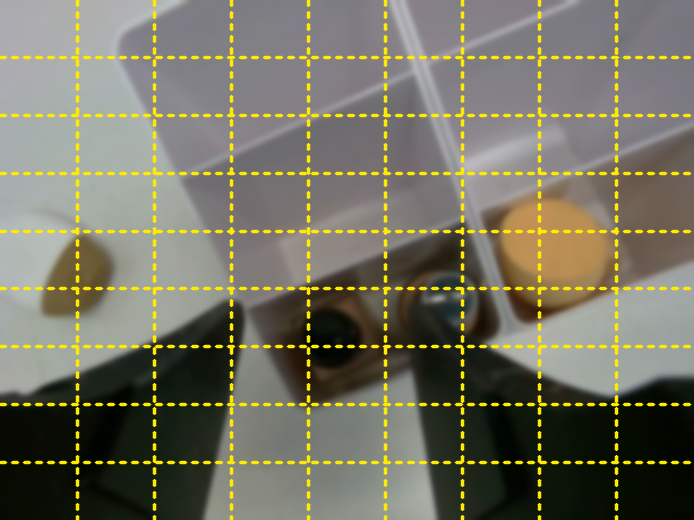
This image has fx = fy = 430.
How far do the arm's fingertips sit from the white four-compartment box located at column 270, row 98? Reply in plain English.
It measures 10.9cm.
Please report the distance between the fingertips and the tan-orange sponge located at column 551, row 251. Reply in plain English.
The gap is 9.0cm.
